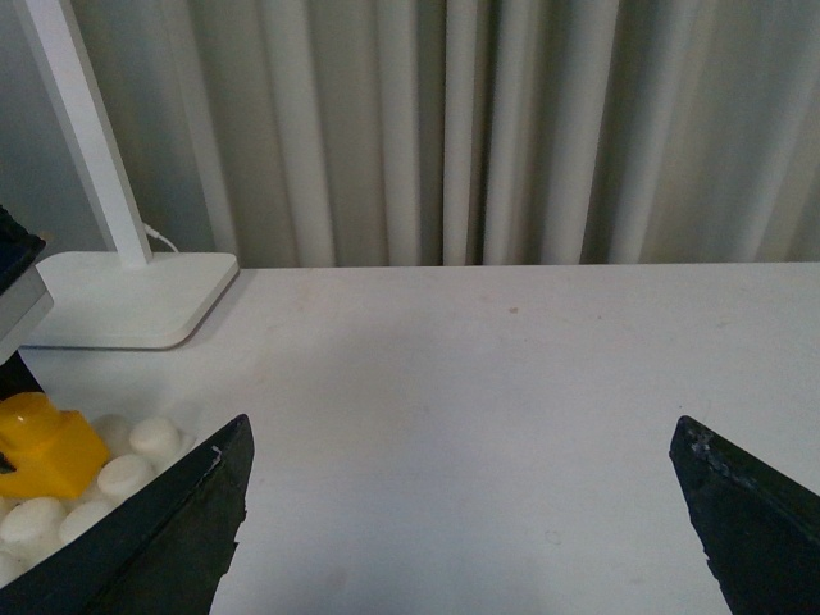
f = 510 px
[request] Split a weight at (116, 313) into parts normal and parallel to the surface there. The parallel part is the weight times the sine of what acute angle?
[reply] 1°
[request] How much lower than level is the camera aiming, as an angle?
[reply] 31°
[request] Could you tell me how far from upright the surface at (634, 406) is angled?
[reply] 90°
